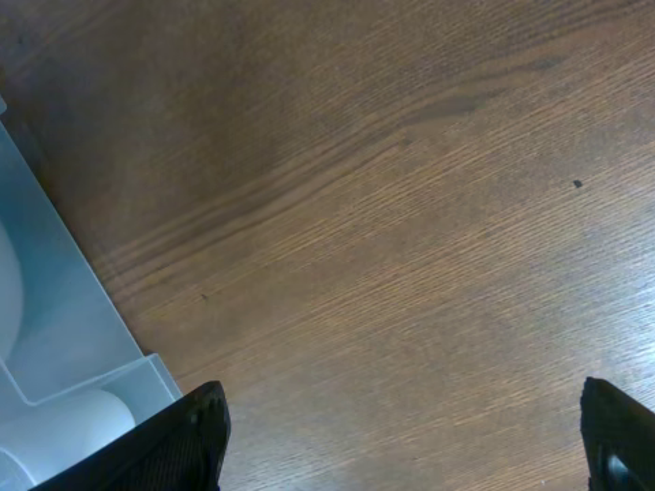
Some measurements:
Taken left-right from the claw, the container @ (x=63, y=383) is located 25.9cm left.
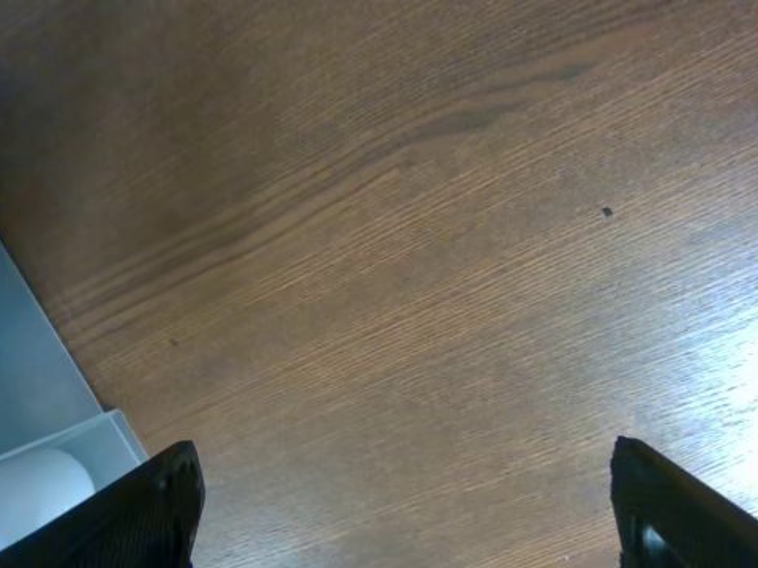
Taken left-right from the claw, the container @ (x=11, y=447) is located 25.9cm left.
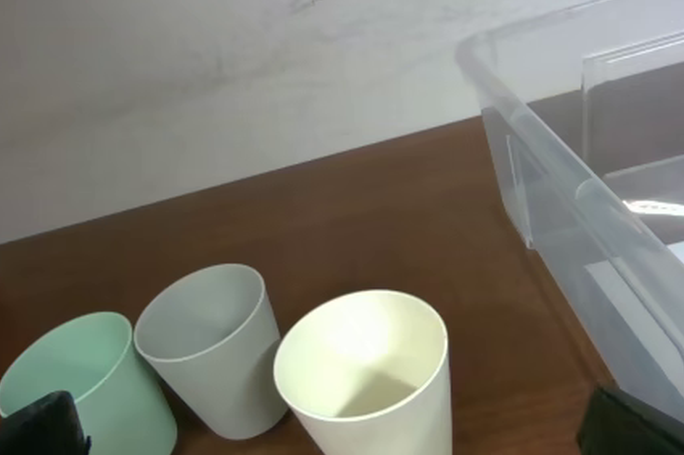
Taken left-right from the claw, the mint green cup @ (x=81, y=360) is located 16.0cm left.
